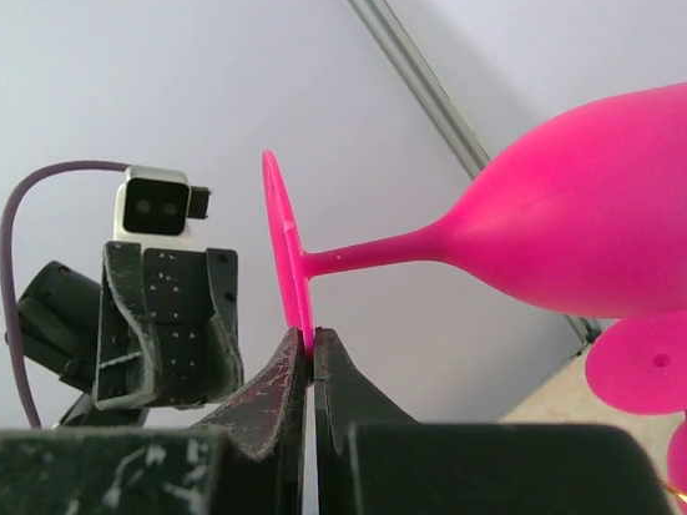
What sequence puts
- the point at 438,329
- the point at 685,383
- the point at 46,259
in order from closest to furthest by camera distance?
the point at 685,383, the point at 46,259, the point at 438,329

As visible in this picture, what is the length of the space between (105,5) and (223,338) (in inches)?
21.65

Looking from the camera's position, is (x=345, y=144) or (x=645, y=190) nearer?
(x=645, y=190)

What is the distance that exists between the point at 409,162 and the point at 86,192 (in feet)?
1.479

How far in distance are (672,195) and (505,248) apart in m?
0.043

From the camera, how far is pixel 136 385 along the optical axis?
0.250 m

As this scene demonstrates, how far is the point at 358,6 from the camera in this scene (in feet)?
2.145

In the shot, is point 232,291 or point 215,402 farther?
point 232,291

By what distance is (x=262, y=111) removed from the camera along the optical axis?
0.667 metres

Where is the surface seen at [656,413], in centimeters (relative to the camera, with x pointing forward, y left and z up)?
(23.6, -15.1, -7.5)

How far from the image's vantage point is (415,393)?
0.803m

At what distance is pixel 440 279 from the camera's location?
2.518ft

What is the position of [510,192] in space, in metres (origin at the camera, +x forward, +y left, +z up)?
(0.147, -0.050, 0.019)

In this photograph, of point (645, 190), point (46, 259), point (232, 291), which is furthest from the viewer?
point (46, 259)

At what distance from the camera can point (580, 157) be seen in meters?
0.137

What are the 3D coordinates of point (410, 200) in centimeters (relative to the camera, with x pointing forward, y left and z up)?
(73.0, -9.9, 8.5)

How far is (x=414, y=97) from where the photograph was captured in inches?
27.54

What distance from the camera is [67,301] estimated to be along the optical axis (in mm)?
347

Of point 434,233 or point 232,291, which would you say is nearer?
point 434,233

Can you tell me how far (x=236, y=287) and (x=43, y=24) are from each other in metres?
0.521

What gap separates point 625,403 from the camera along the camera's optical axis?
25.1 centimetres

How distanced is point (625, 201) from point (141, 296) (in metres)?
0.244

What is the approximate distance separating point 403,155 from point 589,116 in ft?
1.905
